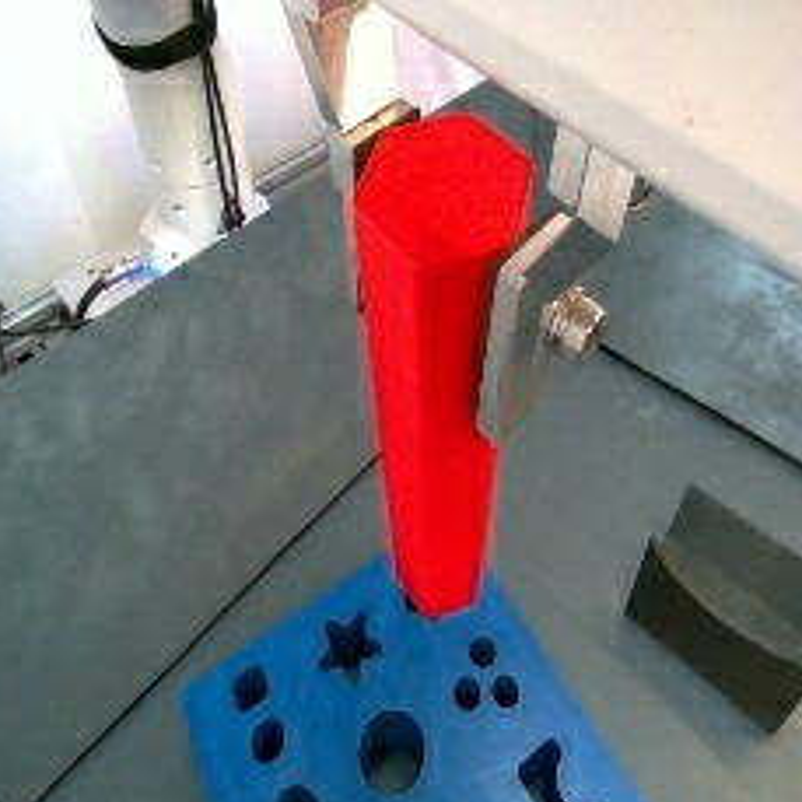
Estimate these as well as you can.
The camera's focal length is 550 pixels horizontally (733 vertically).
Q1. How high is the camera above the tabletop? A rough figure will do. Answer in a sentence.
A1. The camera is 16 inches above the tabletop.

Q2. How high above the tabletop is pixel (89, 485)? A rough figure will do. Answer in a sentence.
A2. Relative to the tabletop, the height of pixel (89, 485) is 4 inches.

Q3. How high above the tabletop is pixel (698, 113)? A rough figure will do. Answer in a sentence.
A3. Pixel (698, 113) is 15 inches above the tabletop.

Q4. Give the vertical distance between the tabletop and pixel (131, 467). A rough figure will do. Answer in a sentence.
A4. Pixel (131, 467) is 4 inches above the tabletop.

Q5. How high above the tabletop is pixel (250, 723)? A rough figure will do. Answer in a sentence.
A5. Measured up from the tabletop, pixel (250, 723) is at 2 inches.

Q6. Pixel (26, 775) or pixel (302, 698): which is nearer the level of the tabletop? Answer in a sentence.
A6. The one that's lower is pixel (26, 775).

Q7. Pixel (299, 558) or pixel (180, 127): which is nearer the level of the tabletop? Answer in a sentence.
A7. Of pixel (299, 558) and pixel (180, 127), pixel (299, 558) is lower.

